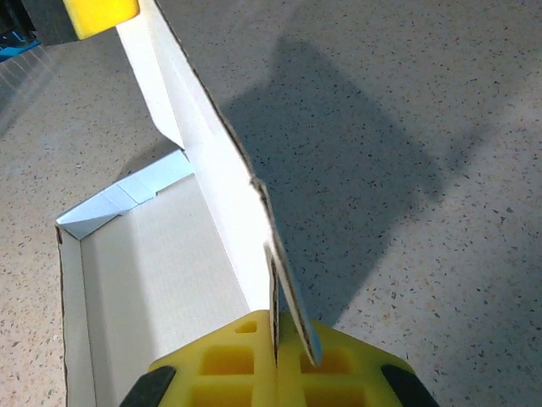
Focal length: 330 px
- depth of the point at (x=321, y=151): 301 mm
- the point at (x=117, y=220) camera distance: 311 mm
- the point at (x=36, y=64) depth (from camera): 510 mm
- nearest pick (the point at (x=162, y=332), the point at (x=478, y=106)): the point at (x=162, y=332)
